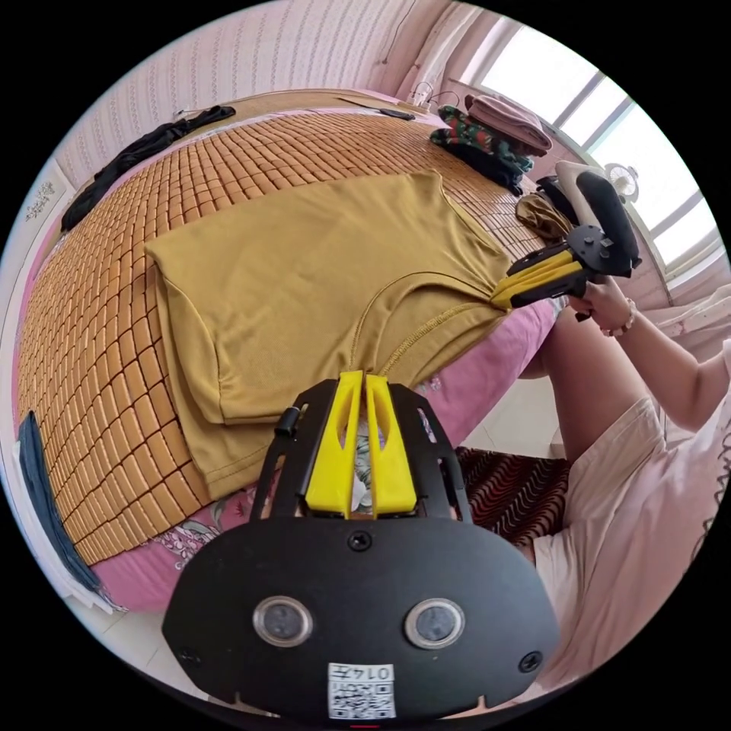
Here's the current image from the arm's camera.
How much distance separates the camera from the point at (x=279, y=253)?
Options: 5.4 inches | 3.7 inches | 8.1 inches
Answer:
8.1 inches
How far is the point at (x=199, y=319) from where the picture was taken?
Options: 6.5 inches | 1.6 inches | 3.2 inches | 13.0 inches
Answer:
6.5 inches
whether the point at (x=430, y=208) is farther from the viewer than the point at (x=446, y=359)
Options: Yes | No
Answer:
Yes
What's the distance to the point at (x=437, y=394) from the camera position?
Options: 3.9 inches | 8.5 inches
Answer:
8.5 inches
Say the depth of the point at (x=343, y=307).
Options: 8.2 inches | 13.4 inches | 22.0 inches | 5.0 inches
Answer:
8.2 inches
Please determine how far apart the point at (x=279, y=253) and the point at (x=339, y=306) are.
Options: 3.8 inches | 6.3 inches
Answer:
3.8 inches
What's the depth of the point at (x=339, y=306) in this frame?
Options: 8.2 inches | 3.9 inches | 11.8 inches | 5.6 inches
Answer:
8.2 inches
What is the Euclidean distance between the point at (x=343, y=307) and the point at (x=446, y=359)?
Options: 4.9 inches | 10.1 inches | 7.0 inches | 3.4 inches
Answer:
4.9 inches
